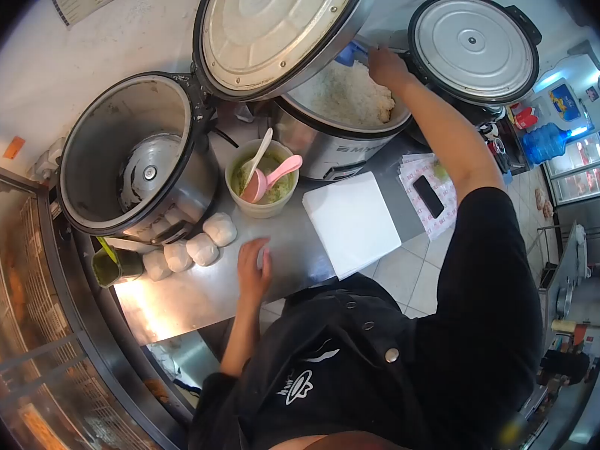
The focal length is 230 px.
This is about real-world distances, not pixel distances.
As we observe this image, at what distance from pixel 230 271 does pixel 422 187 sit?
744 millimetres

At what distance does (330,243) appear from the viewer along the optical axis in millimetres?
696

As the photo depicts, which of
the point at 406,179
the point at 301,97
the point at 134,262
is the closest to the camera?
the point at 301,97

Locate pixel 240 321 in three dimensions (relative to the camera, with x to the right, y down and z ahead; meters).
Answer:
(-0.131, 0.207, 0.457)

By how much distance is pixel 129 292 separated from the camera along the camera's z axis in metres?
0.57

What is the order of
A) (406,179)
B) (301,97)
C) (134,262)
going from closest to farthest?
(301,97), (134,262), (406,179)

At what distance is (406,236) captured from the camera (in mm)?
745

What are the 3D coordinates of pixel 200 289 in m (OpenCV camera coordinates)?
(-0.298, 0.190, 0.622)

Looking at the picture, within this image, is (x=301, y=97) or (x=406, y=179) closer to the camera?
(x=301, y=97)

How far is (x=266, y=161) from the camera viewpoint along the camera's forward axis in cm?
60.7

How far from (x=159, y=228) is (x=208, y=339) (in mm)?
948

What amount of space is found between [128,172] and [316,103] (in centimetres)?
55.4

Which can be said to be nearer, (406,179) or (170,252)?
(170,252)

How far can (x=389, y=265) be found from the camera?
157.0 cm

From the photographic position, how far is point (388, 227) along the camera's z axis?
0.74 metres

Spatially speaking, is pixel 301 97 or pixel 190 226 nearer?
pixel 301 97

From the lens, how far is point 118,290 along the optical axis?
56.1 cm

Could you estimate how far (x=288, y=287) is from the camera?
26.02 inches

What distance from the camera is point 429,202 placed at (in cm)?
78.3

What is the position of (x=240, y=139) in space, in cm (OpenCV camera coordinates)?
(-19.9, -28.4, 71.4)

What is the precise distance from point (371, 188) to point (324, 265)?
306mm

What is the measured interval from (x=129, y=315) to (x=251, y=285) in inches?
19.51

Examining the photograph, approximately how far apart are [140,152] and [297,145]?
45.9 cm
